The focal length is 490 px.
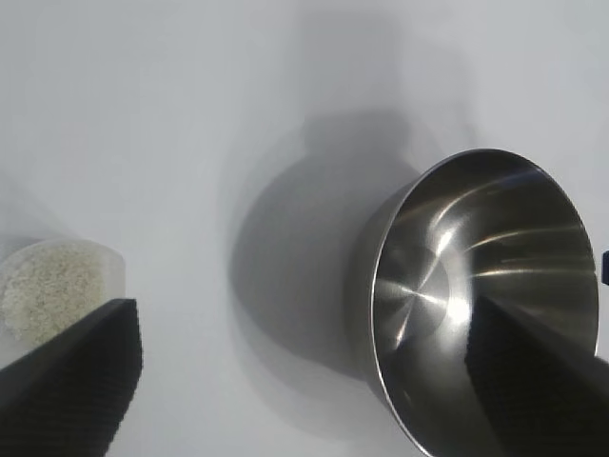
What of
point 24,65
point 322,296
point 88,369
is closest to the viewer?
point 88,369

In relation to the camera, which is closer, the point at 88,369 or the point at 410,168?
the point at 88,369

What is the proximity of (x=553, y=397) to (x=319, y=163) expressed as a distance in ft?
1.01

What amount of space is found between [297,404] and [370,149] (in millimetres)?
207

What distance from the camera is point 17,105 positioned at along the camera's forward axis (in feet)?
0.98

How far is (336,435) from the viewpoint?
14.94 inches

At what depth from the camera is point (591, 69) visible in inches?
20.59

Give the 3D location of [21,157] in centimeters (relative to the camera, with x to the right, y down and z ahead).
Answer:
(-17.3, -3.5, 29.6)

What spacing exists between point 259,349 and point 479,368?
10.06 inches

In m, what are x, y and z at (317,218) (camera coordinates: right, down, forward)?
(0.005, 0.002, 0.382)

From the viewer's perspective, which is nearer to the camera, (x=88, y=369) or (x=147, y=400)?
(x=88, y=369)

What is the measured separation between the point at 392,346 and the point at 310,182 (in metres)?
0.14

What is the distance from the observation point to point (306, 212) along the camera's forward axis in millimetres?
378

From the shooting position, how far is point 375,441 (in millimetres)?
392

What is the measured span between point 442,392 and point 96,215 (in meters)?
0.27

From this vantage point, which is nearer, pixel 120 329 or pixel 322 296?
pixel 120 329

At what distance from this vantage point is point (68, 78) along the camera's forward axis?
31.1cm

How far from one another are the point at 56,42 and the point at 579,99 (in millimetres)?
479

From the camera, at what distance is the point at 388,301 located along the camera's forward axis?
381mm

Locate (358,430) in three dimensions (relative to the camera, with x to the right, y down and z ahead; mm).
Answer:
(37, 168, 388)

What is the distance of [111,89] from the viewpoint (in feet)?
1.06

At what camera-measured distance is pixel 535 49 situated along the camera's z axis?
486 millimetres

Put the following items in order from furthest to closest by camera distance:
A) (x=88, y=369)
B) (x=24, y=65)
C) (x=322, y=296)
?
(x=322, y=296) > (x=24, y=65) > (x=88, y=369)
